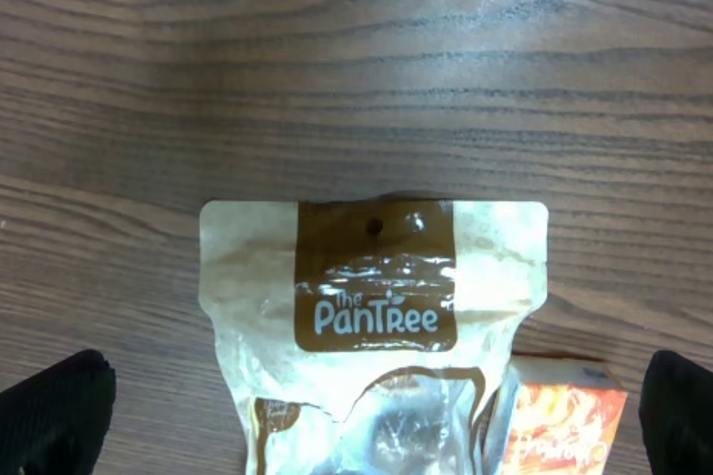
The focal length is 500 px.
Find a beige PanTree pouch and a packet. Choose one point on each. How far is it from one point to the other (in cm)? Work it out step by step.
Beige PanTree pouch: pixel (369, 295), depth: about 21.2 cm
Packet: pixel (560, 395), depth: about 22.6 cm
Gap across the image: about 10.0 cm
Depth gap = 22.6 - 21.2 = 1.4 cm
Total distance = sqrt(gap across the image^2 + depth gap^2) = sqrt(10.0^2 + 1.4^2) = 10.1 cm
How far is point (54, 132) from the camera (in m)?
0.213
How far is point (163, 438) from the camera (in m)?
0.262
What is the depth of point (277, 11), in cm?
19.9
